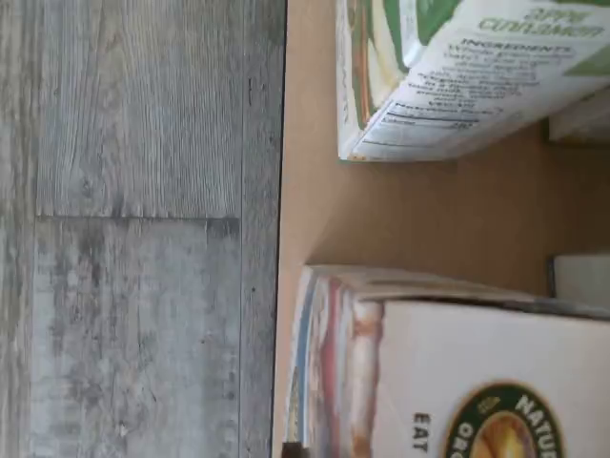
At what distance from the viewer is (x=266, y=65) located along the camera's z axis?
0.384 m

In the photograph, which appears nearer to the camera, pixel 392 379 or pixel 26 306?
pixel 392 379

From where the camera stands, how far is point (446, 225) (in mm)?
305

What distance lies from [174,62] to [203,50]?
0.068ft

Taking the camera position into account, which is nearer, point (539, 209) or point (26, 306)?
point (539, 209)

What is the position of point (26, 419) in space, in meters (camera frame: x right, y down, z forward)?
(-0.184, 0.115, 0.371)

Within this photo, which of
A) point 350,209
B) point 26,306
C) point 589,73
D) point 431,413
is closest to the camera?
point 431,413

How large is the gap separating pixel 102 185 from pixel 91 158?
1.9 cm

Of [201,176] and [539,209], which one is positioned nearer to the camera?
[539,209]

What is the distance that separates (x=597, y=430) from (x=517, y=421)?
1.4cm

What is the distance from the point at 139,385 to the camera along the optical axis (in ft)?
1.227

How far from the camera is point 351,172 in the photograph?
304mm

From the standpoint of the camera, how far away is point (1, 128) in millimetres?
377

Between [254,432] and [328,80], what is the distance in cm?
22.6

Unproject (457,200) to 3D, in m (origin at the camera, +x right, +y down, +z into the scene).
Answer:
(0.076, -0.021, 0.306)

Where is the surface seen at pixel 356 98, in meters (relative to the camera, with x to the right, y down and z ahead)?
(0.017, -0.055, 0.223)

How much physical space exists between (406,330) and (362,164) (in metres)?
0.211

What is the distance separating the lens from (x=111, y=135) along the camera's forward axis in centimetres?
37.9

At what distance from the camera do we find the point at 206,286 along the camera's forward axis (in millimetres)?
378

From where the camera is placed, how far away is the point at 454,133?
223 millimetres

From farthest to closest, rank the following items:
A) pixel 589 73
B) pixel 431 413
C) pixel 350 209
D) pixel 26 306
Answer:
pixel 26 306 → pixel 350 209 → pixel 589 73 → pixel 431 413

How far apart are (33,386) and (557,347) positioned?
35.7 cm

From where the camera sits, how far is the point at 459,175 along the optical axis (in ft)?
1.005
